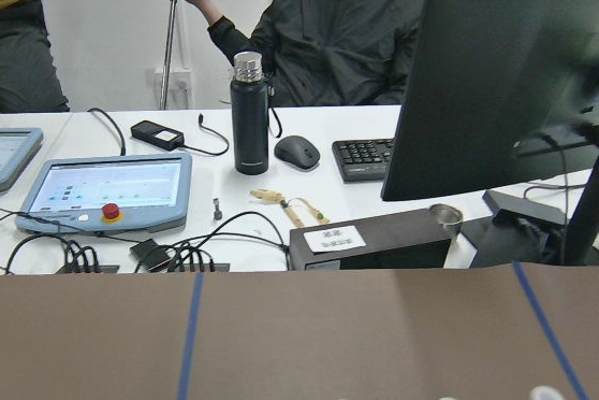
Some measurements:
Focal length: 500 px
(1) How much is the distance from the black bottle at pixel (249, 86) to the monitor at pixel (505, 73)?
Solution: 436 millimetres
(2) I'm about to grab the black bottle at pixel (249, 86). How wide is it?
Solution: 65 millimetres
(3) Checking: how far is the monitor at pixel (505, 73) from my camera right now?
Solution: 578 millimetres
